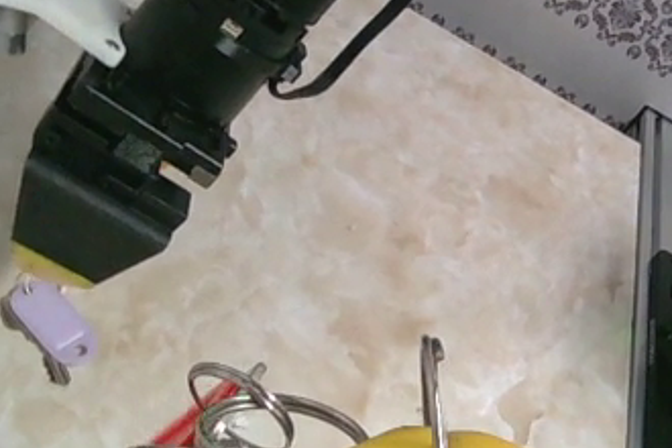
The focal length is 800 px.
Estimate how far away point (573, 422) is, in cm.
48.1
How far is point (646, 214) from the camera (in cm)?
67.1
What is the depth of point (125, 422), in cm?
36.0
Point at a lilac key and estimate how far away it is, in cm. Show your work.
Pixel: (37, 308)
Edge pixels: (15, 287), (86, 358)
Size in the image = √((86 − 15)² + (358 − 287)²) = 100 px
Physical size ≈ 4.8 cm
Depth = focal length × physical size ÷ size in the image = 800 × 4.8 ÷ 100 = 38.4 cm
